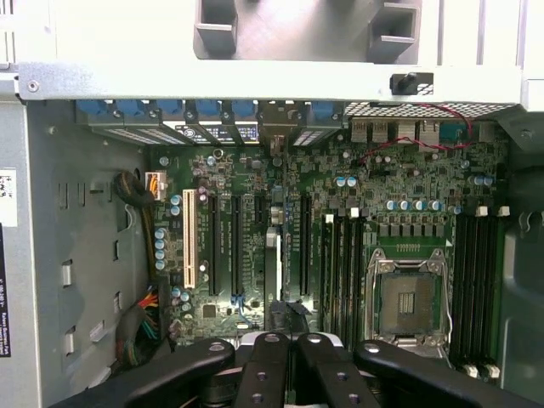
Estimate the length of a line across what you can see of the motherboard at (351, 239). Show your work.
Actual size ≈ 29.9 cm
Endpoints: (156, 241), (487, 239)
Apparent size = √((487 - 156)² + (241 - 239)²) = 331 px
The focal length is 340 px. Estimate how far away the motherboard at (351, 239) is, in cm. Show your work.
Distance = focal length · actual size / apparent size = 340 · 29.9 / 331 = 30.7 cm
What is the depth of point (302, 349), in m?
0.105
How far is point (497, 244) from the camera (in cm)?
30.8
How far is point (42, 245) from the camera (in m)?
0.161
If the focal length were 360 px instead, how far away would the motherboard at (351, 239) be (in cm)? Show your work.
Distance = focal length · actual size / apparent size = 360 · 29.9 / 331 = 32.5 cm
